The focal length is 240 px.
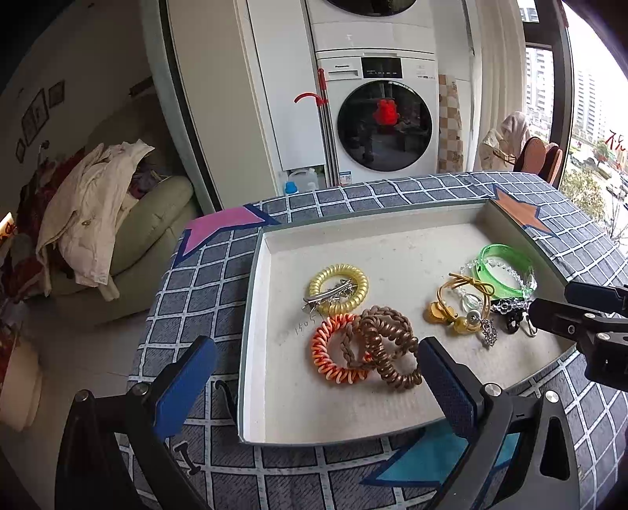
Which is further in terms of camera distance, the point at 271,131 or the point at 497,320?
the point at 271,131

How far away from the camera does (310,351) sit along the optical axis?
0.592 feet

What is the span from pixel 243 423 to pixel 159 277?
84.1 cm

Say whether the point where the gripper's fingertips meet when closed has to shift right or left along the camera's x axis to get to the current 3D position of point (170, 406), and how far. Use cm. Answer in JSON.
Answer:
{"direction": "left", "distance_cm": 5.0}

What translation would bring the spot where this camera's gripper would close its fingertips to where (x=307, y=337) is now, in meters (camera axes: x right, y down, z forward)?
(-0.007, 0.021, 0.060)

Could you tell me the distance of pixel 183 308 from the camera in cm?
23.8

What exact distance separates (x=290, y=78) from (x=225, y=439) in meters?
1.235

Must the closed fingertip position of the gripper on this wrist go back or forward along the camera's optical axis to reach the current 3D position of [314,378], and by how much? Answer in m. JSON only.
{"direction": "forward", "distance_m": 0.033}

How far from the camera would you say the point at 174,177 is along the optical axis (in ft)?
2.804

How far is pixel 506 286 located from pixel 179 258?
1.277 ft

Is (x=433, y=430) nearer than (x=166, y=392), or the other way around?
(x=166, y=392)

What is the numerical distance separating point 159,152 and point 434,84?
1349mm

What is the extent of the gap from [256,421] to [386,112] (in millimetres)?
1236

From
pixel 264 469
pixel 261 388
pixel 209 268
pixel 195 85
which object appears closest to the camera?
pixel 264 469

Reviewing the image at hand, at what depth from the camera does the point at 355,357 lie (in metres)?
0.157

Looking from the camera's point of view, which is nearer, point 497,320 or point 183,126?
point 497,320

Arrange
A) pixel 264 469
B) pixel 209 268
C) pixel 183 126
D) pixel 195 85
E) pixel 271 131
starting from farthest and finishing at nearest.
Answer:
pixel 271 131 → pixel 183 126 → pixel 195 85 → pixel 209 268 → pixel 264 469

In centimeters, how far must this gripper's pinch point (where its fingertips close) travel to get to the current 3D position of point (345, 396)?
6.0

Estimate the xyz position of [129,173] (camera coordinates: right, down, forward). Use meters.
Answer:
(-0.734, -0.373, 0.683)

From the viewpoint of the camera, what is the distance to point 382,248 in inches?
9.96

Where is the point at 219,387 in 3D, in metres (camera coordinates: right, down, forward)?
(-0.078, 0.096, 0.168)

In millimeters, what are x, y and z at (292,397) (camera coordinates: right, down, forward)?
(-17, 92, 155)

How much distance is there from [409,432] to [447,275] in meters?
0.149

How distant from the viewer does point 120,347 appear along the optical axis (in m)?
0.836

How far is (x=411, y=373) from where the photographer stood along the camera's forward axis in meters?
0.152

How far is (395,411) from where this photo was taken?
13.5 centimetres

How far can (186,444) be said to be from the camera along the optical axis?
0.432ft
